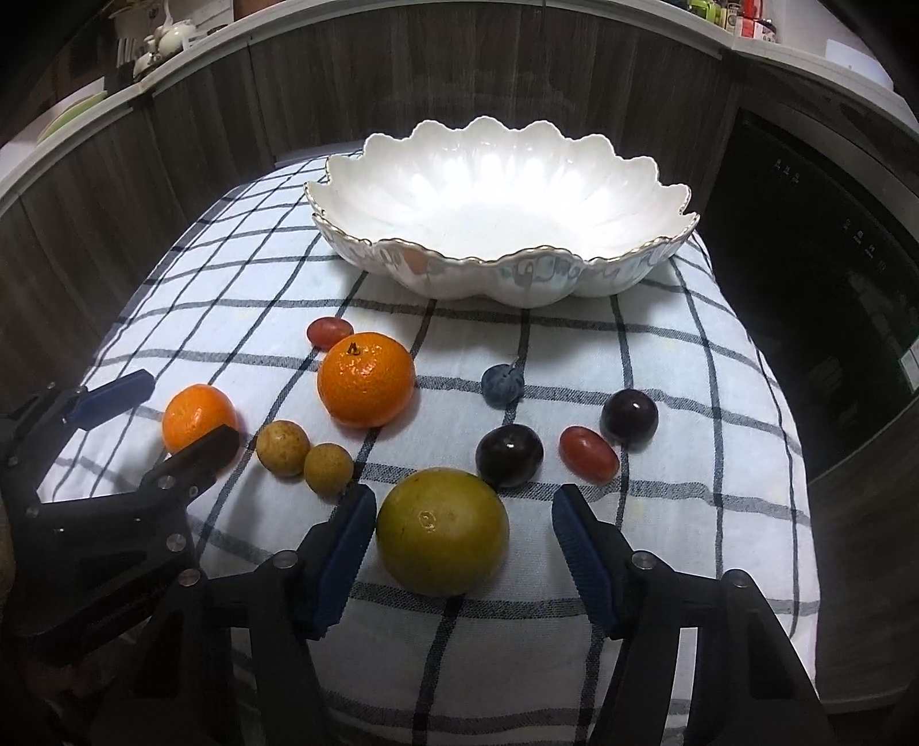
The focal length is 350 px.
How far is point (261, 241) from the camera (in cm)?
27.5
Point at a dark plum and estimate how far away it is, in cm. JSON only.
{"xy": [508, 455], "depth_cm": 13.7}
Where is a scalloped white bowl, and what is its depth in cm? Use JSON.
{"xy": [517, 275], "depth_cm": 14.9}
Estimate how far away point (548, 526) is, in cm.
13.8
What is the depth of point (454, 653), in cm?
10.8
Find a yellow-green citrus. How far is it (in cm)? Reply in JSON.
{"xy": [442, 530], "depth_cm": 10.1}
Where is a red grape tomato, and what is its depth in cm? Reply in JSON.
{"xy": [588, 453], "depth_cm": 14.6}
